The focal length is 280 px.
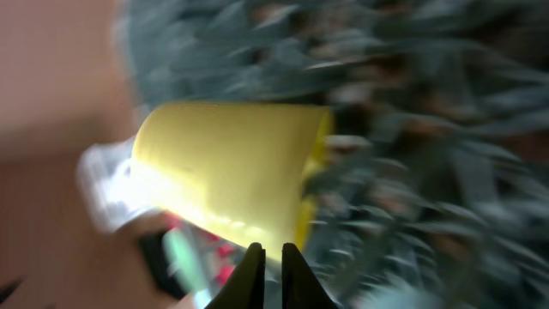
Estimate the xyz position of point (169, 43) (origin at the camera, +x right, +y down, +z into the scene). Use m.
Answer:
(-0.100, -0.108, 0.271)

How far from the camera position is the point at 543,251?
5.11 inches

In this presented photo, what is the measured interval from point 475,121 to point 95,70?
71.3cm

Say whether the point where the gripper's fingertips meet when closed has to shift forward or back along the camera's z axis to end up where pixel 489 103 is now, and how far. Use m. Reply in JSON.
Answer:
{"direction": "forward", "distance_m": 0.033}

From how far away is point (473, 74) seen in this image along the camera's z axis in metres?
0.130

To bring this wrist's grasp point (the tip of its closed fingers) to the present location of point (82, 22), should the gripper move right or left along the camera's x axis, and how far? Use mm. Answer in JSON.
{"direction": "left", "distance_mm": 314}

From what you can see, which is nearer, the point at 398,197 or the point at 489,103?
the point at 489,103

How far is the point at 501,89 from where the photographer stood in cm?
12.4

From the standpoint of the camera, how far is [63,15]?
0.424 m

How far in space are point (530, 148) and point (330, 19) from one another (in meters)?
0.123

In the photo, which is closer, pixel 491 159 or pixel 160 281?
pixel 491 159

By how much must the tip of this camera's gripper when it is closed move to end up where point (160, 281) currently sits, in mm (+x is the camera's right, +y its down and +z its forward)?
(-317, 331, 695)

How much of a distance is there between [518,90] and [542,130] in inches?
0.78

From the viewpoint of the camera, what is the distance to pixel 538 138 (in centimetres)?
12.1

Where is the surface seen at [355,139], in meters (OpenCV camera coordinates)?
(0.054, -0.009, 0.178)

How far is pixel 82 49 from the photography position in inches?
20.86

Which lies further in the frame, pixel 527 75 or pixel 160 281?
pixel 160 281

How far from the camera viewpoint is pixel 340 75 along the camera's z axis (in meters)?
0.177

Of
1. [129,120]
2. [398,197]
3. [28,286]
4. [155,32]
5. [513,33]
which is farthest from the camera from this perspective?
[28,286]

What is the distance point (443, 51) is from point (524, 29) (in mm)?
30

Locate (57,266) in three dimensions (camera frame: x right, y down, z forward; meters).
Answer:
(-0.581, 0.306, 0.748)

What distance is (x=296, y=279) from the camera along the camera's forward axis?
0.218 ft

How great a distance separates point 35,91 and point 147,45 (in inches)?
21.22

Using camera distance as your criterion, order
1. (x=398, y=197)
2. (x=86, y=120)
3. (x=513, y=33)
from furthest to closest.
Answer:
1. (x=86, y=120)
2. (x=398, y=197)
3. (x=513, y=33)

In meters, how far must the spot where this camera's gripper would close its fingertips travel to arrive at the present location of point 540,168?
0.126

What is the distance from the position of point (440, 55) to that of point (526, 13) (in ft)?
0.107

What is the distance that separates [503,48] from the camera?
0.120m
